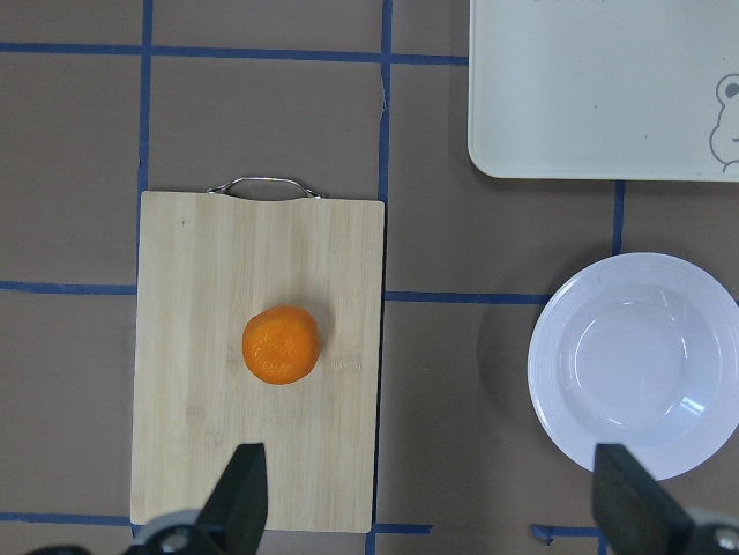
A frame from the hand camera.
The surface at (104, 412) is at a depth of 21 in.
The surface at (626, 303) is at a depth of 21 in.
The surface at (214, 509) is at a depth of 5 in.
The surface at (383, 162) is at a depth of 21 in.
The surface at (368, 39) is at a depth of 21 in.
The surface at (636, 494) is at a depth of 5 in.
